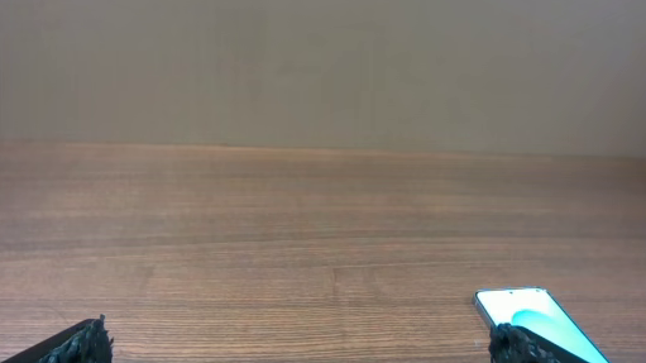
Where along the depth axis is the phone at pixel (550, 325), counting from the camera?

Estimated at 33.4 centimetres.

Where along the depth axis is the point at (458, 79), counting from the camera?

Estimated at 61.8 centimetres.

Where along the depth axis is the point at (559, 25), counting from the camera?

Estimated at 59.7 centimetres.

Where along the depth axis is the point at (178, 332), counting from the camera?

Estimated at 30.6 centimetres.

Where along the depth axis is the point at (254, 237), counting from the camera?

Estimated at 42.3 centimetres.

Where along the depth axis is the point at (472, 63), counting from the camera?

Estimated at 61.0 centimetres.

